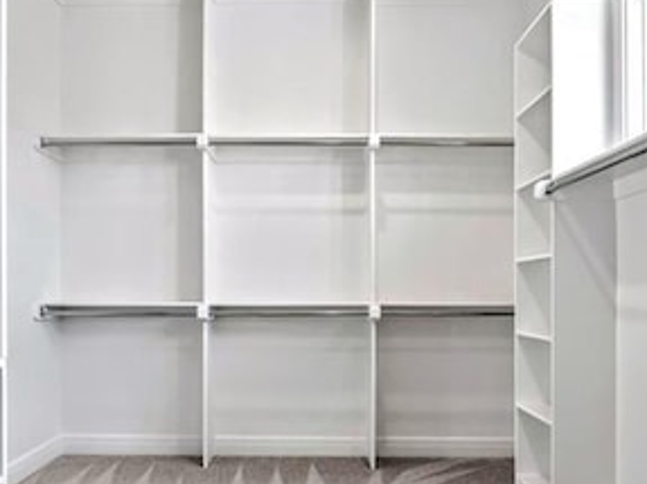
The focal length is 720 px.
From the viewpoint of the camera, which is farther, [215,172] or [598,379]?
[215,172]

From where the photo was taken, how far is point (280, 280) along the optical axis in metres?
3.82

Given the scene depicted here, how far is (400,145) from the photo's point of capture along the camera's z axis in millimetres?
3757

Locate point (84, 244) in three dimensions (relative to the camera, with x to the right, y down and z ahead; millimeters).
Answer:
(-1291, 16, 3835)

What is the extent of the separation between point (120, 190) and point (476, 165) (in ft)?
6.22

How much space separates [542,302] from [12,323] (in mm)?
2321

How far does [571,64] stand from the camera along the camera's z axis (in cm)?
287

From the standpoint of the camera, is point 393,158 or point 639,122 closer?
point 639,122

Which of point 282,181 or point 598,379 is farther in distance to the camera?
point 282,181

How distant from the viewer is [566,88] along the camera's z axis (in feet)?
9.40

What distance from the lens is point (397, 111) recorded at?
154 inches

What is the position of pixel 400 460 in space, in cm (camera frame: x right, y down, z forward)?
(39, 114, 370)

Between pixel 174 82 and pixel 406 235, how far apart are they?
4.87 ft

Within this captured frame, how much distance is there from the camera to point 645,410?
8.13 ft

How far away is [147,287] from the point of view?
3.83m

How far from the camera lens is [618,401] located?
268cm

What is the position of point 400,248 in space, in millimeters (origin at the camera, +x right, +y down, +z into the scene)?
(399, 42, 3854)

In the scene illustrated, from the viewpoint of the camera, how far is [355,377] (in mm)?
3802

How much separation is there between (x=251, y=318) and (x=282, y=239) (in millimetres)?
452

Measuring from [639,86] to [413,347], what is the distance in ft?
5.55

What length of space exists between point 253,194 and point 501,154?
1.32 metres
